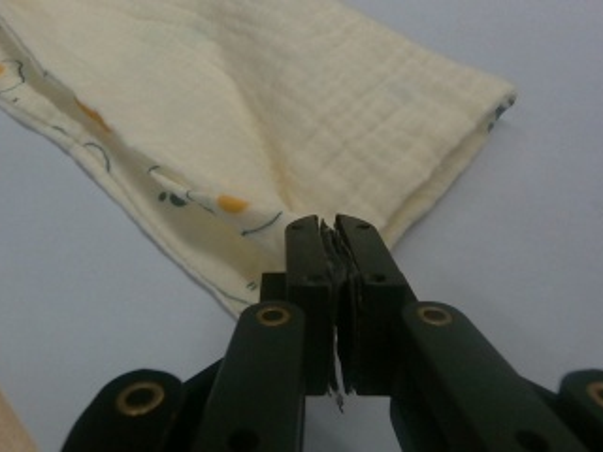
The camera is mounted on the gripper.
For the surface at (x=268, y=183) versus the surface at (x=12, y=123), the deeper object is the surface at (x=12, y=123).
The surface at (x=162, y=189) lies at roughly 154 millimeters from the camera.
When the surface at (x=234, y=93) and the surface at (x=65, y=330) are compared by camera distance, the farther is the surface at (x=234, y=93).
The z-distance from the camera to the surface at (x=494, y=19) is 206 millimeters.
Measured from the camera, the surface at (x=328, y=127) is 164 millimeters away.
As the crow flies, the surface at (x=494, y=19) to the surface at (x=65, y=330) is 235 millimeters.
